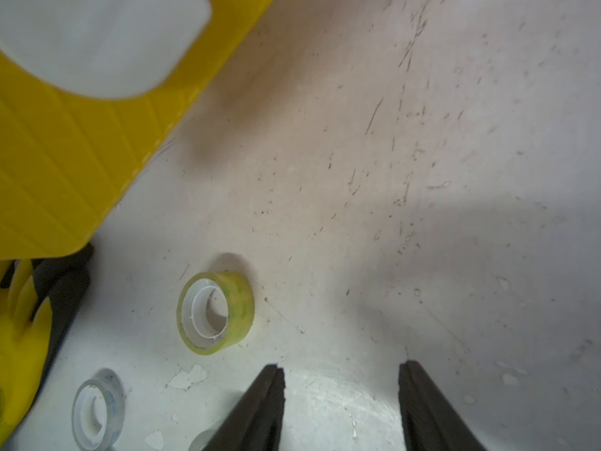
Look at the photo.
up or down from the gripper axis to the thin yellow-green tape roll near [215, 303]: down
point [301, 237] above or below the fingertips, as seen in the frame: above
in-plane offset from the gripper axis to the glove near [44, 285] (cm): left 23 / down 4
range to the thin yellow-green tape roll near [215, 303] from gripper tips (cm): 11
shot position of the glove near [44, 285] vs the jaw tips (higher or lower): higher
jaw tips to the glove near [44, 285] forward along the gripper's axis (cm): 10
